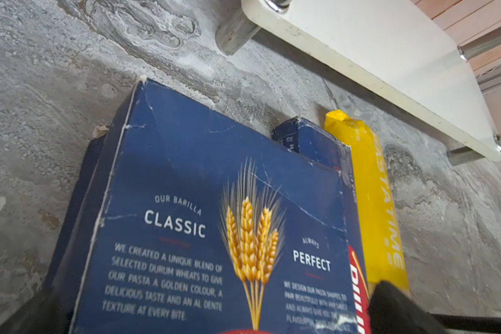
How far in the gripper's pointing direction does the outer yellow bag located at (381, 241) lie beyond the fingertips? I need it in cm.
14 cm.
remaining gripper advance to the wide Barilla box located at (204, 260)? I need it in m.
0.03 m.
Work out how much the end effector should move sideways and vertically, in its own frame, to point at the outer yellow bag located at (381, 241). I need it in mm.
Right: 146 mm, then down: 119 mm.
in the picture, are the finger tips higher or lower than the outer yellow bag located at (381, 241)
Lower.
